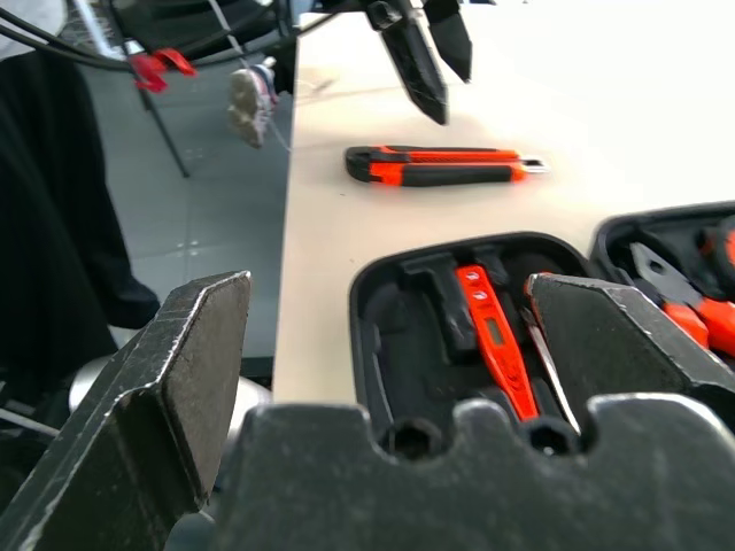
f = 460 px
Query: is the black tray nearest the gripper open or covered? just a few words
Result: open, with tools inside
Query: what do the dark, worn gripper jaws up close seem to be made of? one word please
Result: metal
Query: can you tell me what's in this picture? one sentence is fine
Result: a gripper's dark jaws are over a pale table with an orange and black utility knife and black trays holding orange tools, with a floor and some cables off to the left.
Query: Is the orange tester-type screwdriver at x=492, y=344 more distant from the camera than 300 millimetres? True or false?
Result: False
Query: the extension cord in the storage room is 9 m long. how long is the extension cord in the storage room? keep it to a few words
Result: 9 m long
